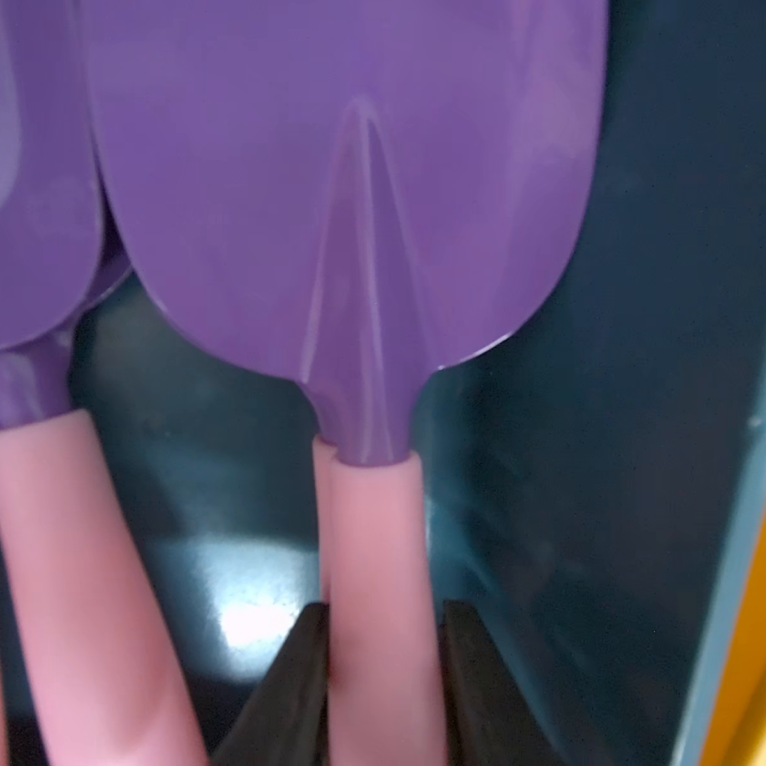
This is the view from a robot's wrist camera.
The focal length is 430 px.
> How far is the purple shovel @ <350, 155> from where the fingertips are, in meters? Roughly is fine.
0.09 meters
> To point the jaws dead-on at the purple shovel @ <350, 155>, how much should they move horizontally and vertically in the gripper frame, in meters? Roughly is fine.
left by 0.01 meters / up by 0.09 meters
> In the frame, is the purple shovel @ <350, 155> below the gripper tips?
no
